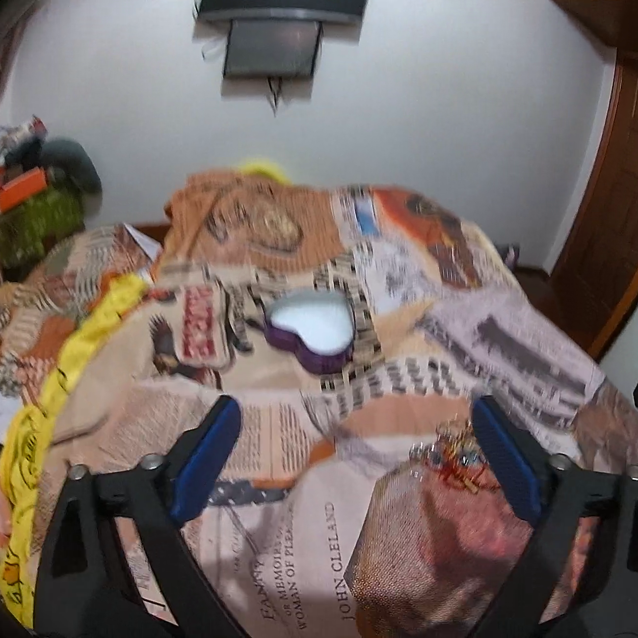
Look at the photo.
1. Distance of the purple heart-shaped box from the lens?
31.7 centimeters
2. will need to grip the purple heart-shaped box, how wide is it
9.3 centimeters
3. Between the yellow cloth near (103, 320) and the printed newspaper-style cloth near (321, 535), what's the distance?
41.2 centimeters
